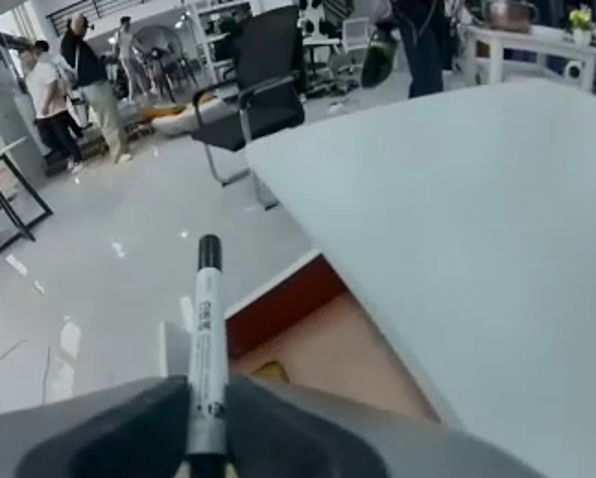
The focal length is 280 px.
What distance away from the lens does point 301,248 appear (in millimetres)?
1274

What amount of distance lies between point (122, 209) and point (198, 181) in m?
0.617

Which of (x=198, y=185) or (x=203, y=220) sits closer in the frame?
(x=203, y=220)

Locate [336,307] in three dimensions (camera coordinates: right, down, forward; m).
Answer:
(0.058, 0.099, 0.415)

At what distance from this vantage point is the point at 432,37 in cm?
143.3

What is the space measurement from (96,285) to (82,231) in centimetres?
73.3

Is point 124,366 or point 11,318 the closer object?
point 124,366

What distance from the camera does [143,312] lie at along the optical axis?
1.045 metres

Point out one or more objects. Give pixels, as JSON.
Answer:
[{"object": "marker", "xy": [209, 342]}]

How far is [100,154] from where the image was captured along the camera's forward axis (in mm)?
3123

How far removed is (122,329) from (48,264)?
99.0cm

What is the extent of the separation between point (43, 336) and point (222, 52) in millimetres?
4107

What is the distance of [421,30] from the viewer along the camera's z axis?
1.412 meters

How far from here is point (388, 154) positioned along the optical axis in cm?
23.0

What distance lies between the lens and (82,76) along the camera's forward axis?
199.8 centimetres

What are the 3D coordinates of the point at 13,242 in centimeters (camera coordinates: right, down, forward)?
(-243.9, 3.6, 162.0)

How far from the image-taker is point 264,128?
1.306 meters

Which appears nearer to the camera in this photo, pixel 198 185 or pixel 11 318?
pixel 11 318
